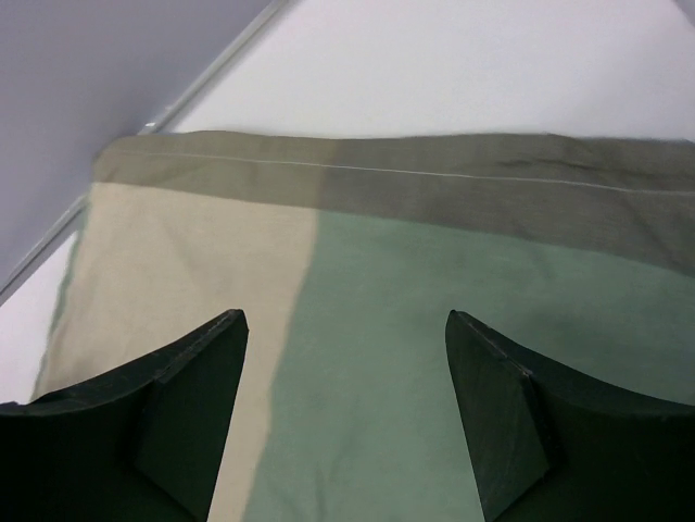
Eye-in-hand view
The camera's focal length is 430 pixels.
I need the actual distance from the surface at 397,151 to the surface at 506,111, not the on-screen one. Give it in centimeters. About 5.8 cm apart.
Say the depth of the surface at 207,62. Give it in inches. Its depth is about 15.2 in.
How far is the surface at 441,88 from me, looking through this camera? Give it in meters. It's roughly 0.234 m from the lens.
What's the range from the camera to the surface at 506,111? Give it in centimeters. The surface at 506,111 sits about 21.0 cm away.
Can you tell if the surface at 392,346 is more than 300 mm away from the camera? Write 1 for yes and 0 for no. 0
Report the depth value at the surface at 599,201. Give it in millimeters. Depth: 178 mm.
